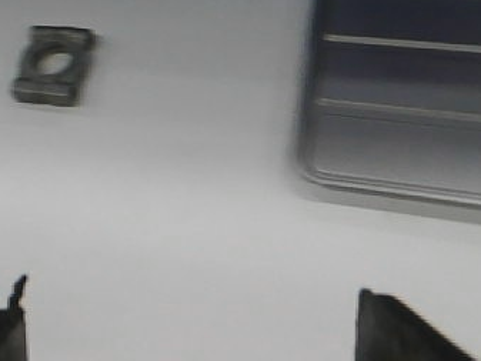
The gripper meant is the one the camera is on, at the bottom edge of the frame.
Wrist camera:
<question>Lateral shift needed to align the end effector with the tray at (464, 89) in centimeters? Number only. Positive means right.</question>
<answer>14.7</answer>
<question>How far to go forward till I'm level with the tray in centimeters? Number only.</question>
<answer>25.4</answer>
